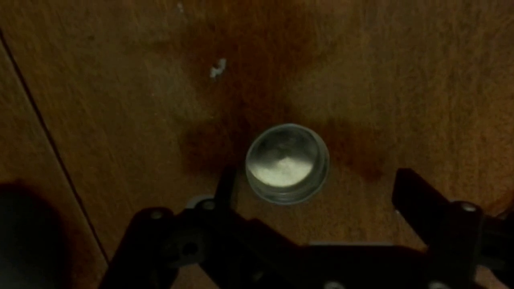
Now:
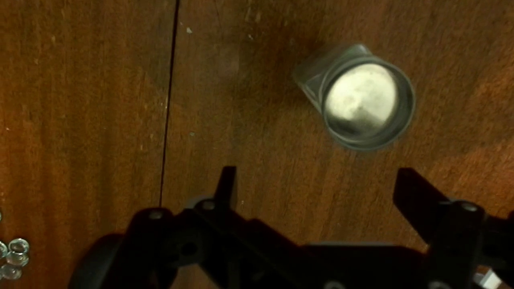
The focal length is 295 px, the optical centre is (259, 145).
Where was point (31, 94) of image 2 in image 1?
out of view
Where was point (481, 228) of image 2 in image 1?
on the gripper
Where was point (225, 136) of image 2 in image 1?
out of view
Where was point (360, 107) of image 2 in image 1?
moved
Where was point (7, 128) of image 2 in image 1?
out of view
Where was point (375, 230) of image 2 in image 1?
out of view
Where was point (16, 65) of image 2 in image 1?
out of view
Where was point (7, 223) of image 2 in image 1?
out of view
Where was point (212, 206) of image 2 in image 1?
on the gripper
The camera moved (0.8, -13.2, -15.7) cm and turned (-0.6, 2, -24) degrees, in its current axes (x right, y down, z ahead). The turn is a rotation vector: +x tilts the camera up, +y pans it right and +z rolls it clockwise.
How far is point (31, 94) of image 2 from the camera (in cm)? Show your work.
In image 1: out of view, so can't triangulate
Estimated depth ~ 25.7 cm
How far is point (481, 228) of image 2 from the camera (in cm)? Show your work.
In image 1: it moves with the camera, so can't triangulate
Estimated depth ~ 9.6 cm
